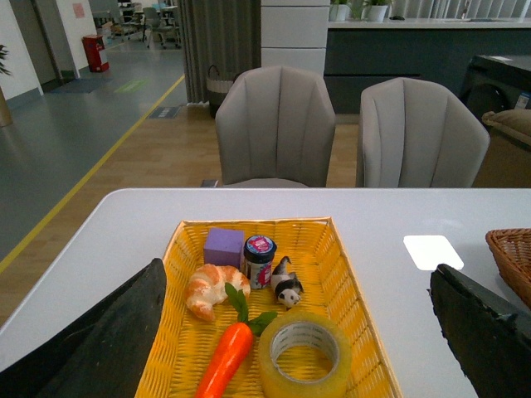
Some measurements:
The left/right displacement of the tape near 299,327 relative to the tool tip is 1.5 inches to the right.
Depth-wise, along the approach, the tape lies in front of the fingers by 8.4 inches.
The side offset from the fingertips to the basket near 185,342 works out to 4.6 inches to the left.
For the fingertips to be even with the basket near 185,342, the arm must advance 8.6 inches.
